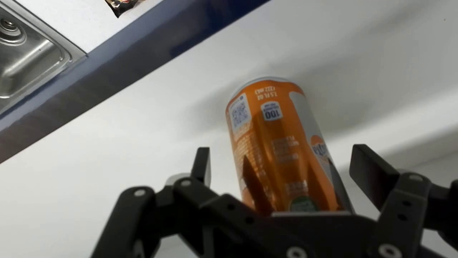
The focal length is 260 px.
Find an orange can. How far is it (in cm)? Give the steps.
Location: (282, 143)
Opposite edges: (236, 172), (321, 137)
Size in pixels = √((321 - 236)² + (172 - 137)²) = 92 px
Real size ≈ 5.4 cm
Depth = focal length × real size / size in pixels = 260 × 5.4 / 92 = 15.3 cm
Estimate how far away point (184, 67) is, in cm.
15.4
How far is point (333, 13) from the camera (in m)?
0.144
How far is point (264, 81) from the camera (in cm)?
16.5
